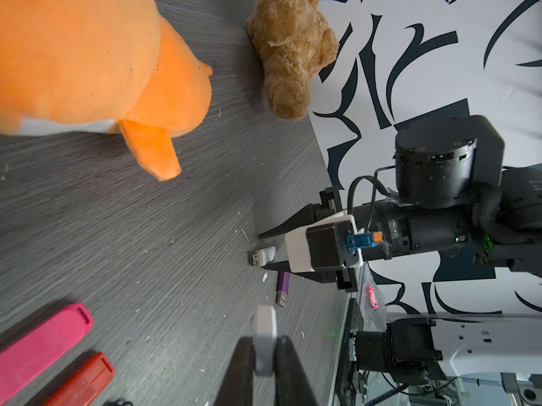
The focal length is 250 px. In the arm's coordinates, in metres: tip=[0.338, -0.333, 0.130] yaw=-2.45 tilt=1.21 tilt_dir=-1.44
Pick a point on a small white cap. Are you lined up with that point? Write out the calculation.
Small white cap: at (264, 326)
Spot straight below the gripper: (114, 348)
Offset right in the image ≈ -0.007 m (measured parallel to the ground, though from here the point appears right of the landing spot)
Offset up in the image ≈ 0.009 m
Image right, in the arm's axes = (cos(yaw), sin(yaw)) = (cos(-2.45), sin(-2.45)) = (-0.770, -0.638)
Image up, in the arm's axes = (-sin(yaw), cos(yaw)) = (0.638, -0.770)
Move = offset right × image right + offset up × image up = -0.007 × (-0.770, -0.638) + 0.009 × (0.638, -0.770) = (0.011, -0.002) m
Target = tip + move = (0.338, -0.333) + (0.011, -0.002) = (0.349, -0.335) m
Length of the move = √(0.011² + (-0.002)²) = 0.011 m
Lined up (within 0.02 m)? 0.011 < 0.02, so yes
